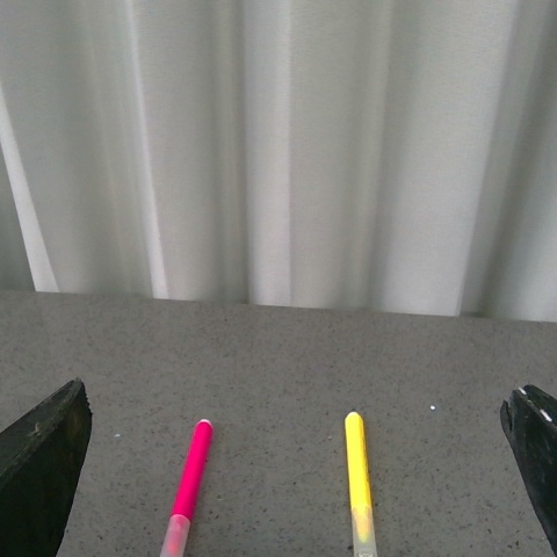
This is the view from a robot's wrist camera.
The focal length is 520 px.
**Question:** How far do the fingertips need to slide left or right to match up with the pink pen located at (185, 501)? In inches, please.
**Answer:** Left: 2.4 inches

**Question:** I'm the arm. In my wrist camera, how far is the pink pen located at (185, 501) above or below where I'm pointing? In inches, please.
**Answer:** Down: 11.2 inches

**Question:** For alignment with the yellow marker located at (362, 522), how should the TCP move sideways and vertically in the tool frame? In inches, please.
**Answer:** Right: 3.1 inches / down: 11.4 inches

**Question:** Given the gripper's current pointing direction, how far ahead of the fingertips is the pink pen located at (185, 501)? In inches, please.
**Answer:** Around 7.8 inches

**Question:** Advance the TCP 5 inches along its approach direction: would it remain short of the yellow marker located at (362, 522)? Return a boolean.
**Answer:** True

